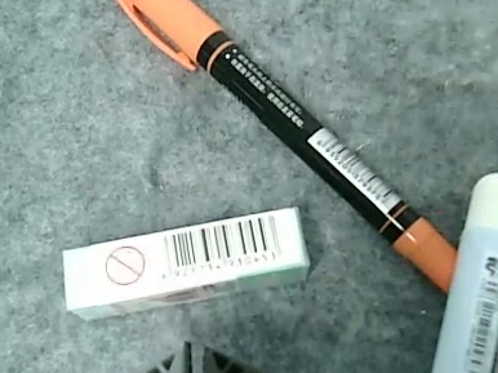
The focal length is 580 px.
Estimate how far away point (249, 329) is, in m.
0.152
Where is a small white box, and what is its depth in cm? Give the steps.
Location: (196, 262)
Opposite edges: (65, 287), (304, 242)
Span in the image = sqrt((304 - 65)^2 + (287 - 242)^2) = 243 px
True span: about 5.9 cm
Depth = focal length * true span / span in the image = 580 * 5.9 / 243 = 14.1 cm
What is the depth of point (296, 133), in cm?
15.4
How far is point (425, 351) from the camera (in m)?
0.148
